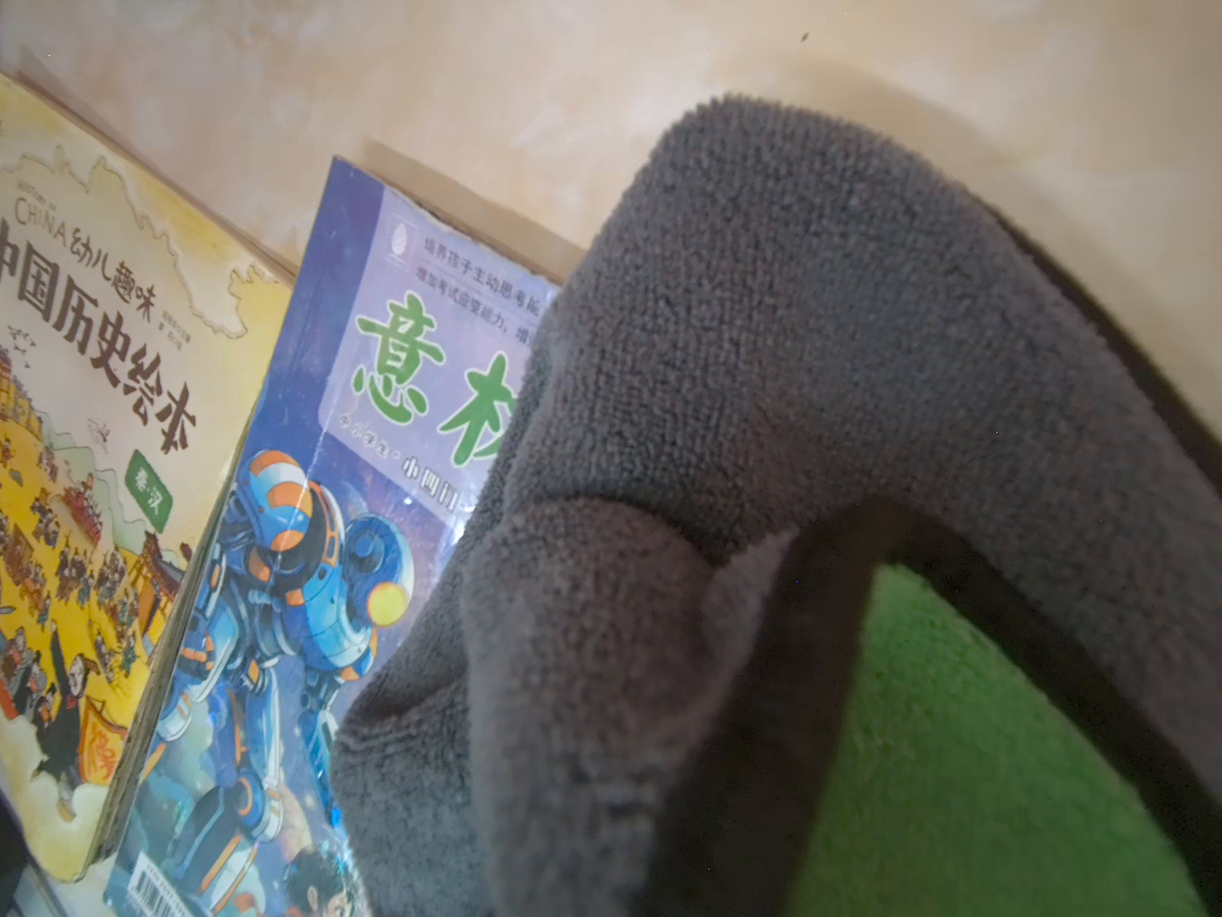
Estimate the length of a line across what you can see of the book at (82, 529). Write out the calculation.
True size ≈ 25.2 cm
Edges: (49, 872), (119, 152)
Size in pixels = √((119 - 49)² + (872 - 152)²) = 723 px
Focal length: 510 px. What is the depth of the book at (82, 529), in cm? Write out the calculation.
Depth = focal length × true size / size in pixels = 510 × 25.2 / 723 = 17.8 cm
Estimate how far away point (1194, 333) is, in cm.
8.2
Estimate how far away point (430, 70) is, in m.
0.131
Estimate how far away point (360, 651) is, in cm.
14.1
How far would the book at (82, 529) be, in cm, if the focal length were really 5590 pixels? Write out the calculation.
Depth = focal length × true size / size in pixels = 5590 × 25.2 / 723 = 194.8 cm
